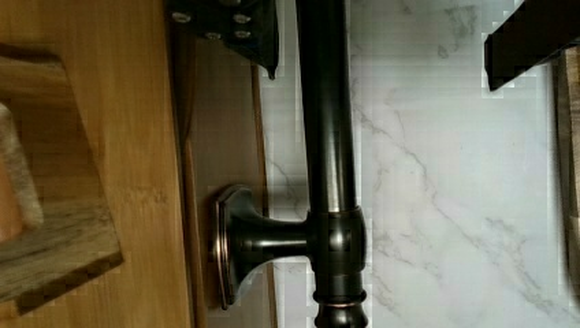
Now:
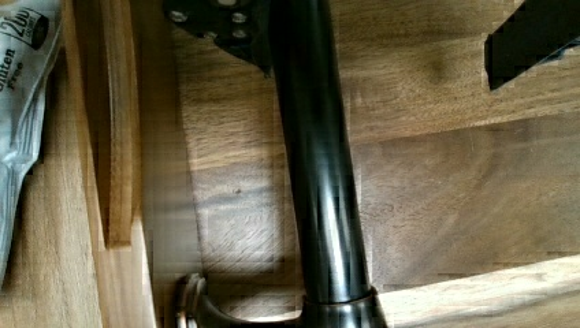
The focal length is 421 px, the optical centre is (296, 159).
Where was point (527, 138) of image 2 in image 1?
out of view
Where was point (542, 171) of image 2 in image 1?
out of view
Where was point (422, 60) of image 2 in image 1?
out of view
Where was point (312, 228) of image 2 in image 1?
moved
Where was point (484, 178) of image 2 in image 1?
out of view
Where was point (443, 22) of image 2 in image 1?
out of view
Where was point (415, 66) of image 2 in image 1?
out of view
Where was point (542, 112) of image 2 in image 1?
out of view
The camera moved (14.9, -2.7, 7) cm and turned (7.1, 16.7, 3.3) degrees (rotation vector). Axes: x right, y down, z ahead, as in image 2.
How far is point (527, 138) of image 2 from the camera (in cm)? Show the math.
In image 1: out of view, so can't triangulate
Depth by eye ≈ 21.3 cm
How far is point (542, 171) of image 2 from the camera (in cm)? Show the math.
In image 1: out of view, so can't triangulate
Depth by eye ≈ 21.4 cm
